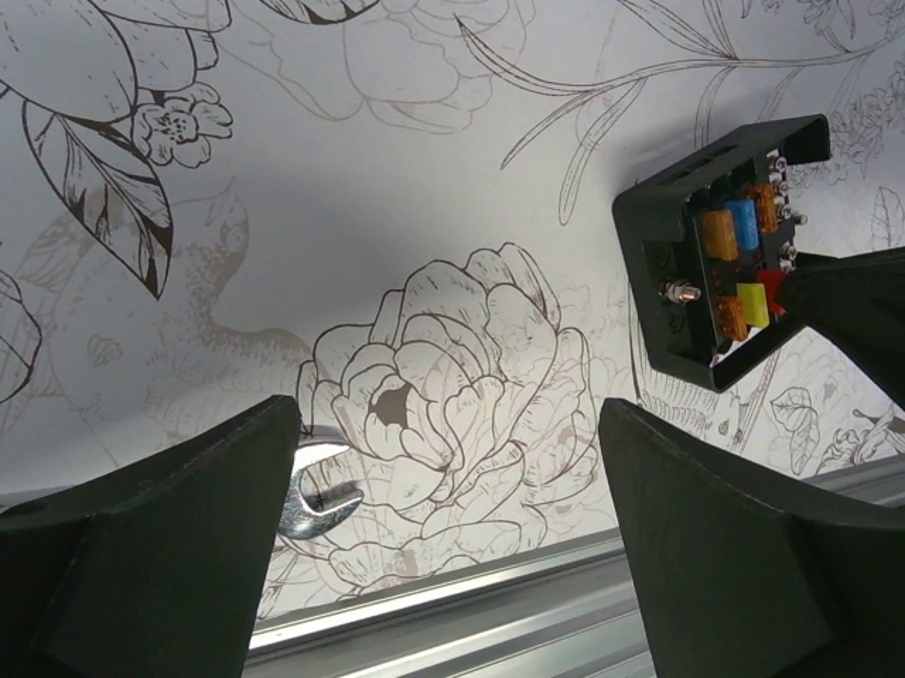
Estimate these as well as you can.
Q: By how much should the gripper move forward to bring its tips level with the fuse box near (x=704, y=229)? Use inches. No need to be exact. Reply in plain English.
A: I'd say 3 in.
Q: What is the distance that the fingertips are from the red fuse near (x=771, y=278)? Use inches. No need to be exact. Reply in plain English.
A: Roughly 6 in.
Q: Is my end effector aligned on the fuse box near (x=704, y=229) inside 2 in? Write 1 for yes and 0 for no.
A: 0
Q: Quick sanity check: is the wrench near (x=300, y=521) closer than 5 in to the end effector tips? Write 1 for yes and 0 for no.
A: 1
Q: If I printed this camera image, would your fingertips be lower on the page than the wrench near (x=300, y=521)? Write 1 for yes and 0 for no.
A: 0.
